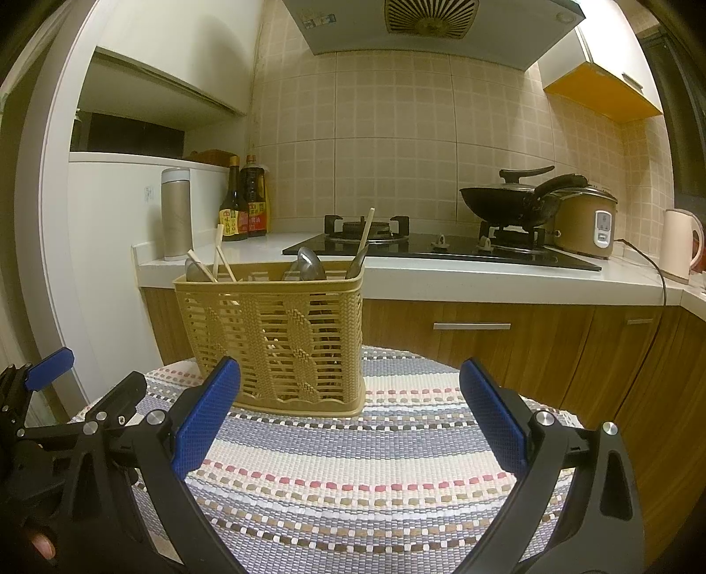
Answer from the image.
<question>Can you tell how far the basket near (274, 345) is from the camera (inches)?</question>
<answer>Approximately 9.0 in.</answer>
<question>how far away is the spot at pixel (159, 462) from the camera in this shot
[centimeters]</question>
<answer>It's about 4.4 cm away.</answer>
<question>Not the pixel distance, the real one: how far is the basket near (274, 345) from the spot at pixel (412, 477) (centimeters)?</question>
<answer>They're about 16.5 cm apart.</answer>
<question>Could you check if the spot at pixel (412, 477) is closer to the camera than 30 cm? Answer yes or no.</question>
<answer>yes</answer>
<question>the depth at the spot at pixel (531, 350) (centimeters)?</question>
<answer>Estimated at 42.6 cm.</answer>
